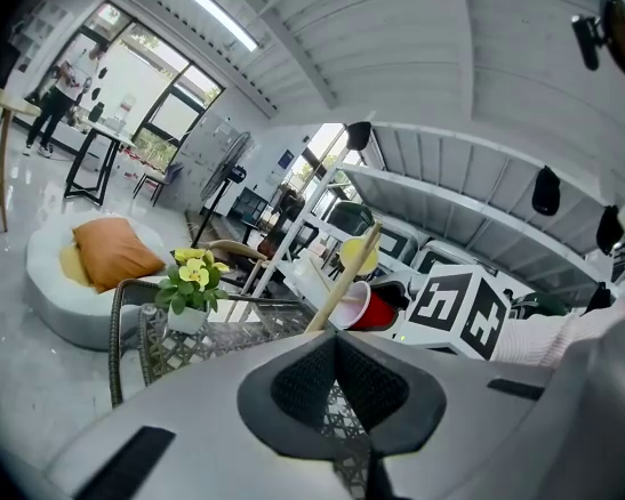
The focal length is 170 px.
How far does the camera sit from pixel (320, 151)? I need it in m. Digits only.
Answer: 4.670
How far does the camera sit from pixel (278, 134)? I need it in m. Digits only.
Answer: 3.628
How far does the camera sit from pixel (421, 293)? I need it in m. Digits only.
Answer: 0.145
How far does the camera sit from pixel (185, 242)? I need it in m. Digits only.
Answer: 1.969
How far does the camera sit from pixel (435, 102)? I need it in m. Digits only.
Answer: 1.218
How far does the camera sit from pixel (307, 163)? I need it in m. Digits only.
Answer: 4.678
